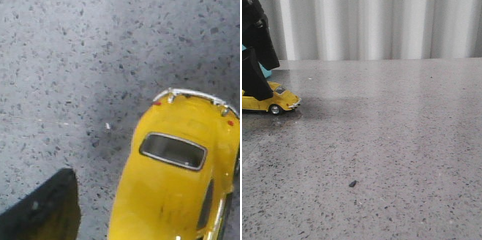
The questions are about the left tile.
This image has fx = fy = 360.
- How far left or right of the fingertips is the beetle located at column 172, row 203 in centimetres?
- 0.2 cm to the right
